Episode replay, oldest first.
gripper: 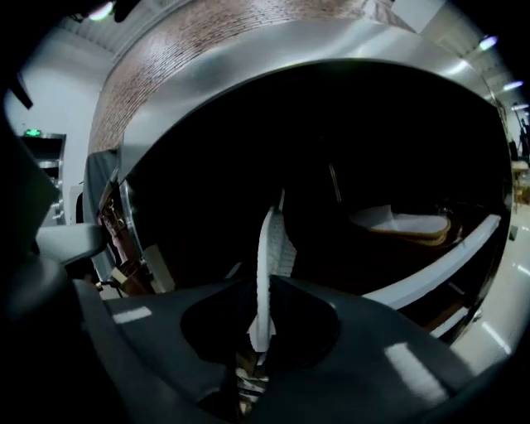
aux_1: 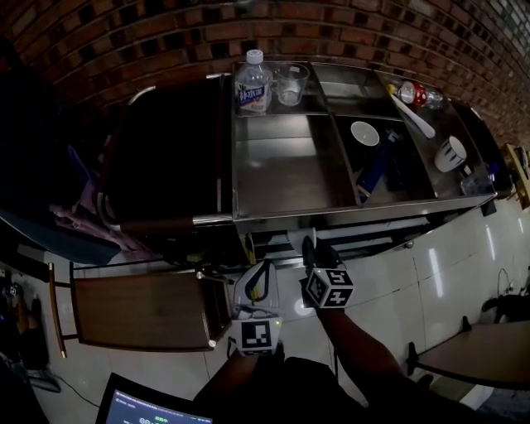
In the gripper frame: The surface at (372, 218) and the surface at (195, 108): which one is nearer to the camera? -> The surface at (195, 108).
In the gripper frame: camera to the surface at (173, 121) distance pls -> 76 millimeters.
